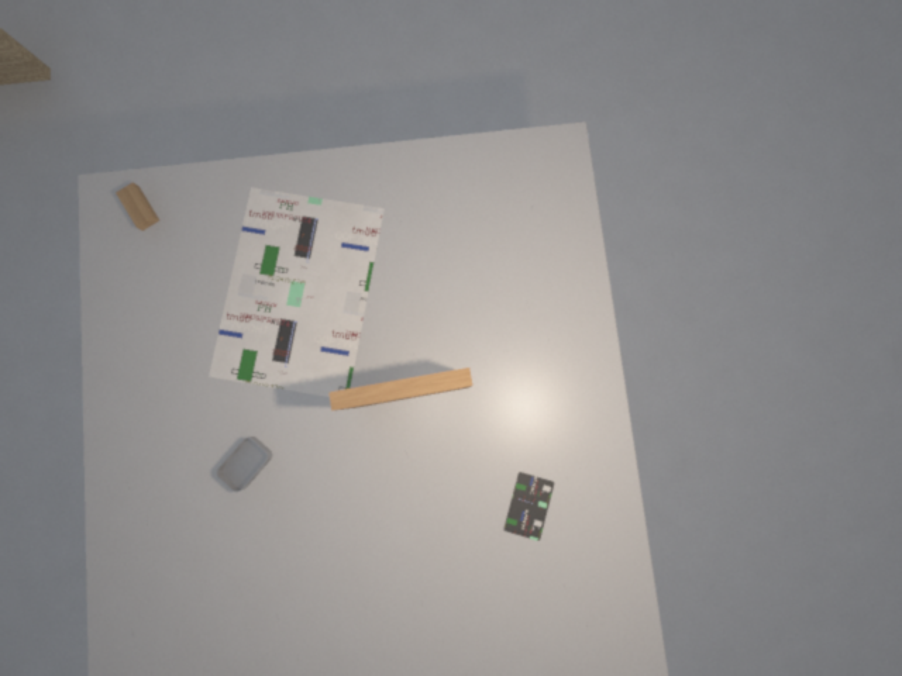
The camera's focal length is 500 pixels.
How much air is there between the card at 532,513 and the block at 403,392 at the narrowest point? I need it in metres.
0.14

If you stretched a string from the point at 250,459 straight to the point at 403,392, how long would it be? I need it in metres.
0.30

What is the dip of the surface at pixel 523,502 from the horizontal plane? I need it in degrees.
0

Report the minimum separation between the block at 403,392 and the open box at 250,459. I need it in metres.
0.14

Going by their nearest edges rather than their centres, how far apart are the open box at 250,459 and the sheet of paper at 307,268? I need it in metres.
0.07

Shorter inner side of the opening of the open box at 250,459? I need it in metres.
0.04

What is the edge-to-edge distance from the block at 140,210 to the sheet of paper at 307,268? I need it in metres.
0.13

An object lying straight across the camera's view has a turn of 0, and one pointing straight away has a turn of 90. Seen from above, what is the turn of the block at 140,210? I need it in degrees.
57

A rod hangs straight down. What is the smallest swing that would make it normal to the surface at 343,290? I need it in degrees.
0

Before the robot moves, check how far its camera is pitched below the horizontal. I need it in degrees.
83

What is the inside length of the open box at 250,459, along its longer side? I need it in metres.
0.07

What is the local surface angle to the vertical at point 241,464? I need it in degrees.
90

